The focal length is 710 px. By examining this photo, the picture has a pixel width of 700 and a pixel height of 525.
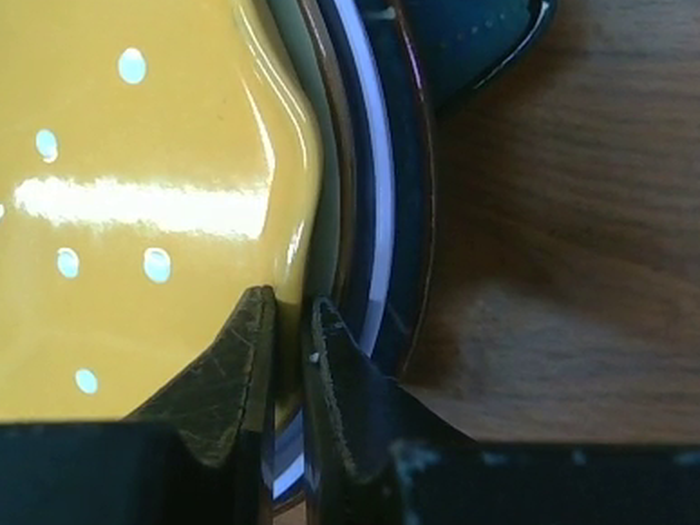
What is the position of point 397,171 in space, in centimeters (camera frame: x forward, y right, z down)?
(13.6, 0.9, -1.8)

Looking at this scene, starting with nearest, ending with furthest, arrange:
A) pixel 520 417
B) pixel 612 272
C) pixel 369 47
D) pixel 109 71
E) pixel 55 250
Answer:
pixel 369 47 < pixel 109 71 < pixel 55 250 < pixel 612 272 < pixel 520 417

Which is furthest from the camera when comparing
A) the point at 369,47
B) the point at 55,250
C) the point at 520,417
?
the point at 520,417

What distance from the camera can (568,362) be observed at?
0.678ft

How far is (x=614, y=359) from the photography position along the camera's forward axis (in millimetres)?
201

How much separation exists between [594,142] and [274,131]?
0.094 meters

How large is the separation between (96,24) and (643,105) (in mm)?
133

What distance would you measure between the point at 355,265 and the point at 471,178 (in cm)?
7.5

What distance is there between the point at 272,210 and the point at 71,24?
6.5cm

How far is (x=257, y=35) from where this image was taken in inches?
4.81

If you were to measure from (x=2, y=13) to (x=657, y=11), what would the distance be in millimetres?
157

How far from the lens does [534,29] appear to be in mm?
150

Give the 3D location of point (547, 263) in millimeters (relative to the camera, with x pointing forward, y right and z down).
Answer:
(201, 54, 0)

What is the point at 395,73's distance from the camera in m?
0.132

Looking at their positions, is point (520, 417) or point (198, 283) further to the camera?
point (520, 417)

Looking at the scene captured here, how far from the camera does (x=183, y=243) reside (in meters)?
0.155

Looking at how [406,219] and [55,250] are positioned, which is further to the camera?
[55,250]

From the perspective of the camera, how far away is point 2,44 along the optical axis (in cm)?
16.2

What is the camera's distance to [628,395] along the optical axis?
20.2cm

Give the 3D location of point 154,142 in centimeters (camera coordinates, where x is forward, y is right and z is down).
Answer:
(15.2, -4.3, -2.6)

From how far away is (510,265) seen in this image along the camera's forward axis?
0.206 meters
